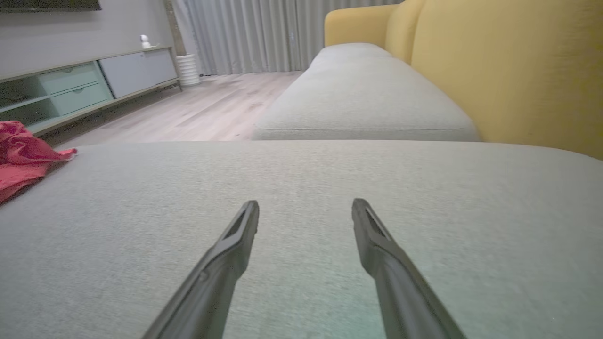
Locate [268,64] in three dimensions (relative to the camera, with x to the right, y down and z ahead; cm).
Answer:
(-50.6, -185.8, 346.8)

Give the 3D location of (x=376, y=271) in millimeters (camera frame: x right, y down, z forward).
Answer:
(25, 28, 79)

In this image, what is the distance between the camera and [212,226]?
0.712ft

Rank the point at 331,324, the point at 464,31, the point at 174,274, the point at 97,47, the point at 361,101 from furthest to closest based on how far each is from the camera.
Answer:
1. the point at 97,47
2. the point at 464,31
3. the point at 361,101
4. the point at 174,274
5. the point at 331,324

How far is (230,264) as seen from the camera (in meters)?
0.08

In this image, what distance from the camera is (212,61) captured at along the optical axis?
11.719ft

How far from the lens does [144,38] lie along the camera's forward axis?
7.709 ft

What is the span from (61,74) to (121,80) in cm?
47.9

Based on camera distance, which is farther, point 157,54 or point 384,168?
point 157,54

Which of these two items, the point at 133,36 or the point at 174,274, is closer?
the point at 174,274

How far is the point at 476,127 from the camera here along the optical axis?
0.57 metres

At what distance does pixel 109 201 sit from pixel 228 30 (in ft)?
12.76

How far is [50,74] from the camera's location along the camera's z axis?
148.7cm

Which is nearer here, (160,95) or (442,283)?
(442,283)

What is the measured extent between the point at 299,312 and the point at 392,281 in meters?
0.10

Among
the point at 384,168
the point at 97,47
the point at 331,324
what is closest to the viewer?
the point at 331,324

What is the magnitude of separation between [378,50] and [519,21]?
1.38 meters

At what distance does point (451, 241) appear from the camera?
0.610ft

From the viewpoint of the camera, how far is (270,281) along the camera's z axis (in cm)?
16.9

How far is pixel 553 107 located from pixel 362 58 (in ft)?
3.18

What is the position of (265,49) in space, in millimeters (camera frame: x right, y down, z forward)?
(-525, -2021, 3353)

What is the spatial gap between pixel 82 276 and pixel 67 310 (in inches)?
1.16

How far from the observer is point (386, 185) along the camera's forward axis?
253 millimetres
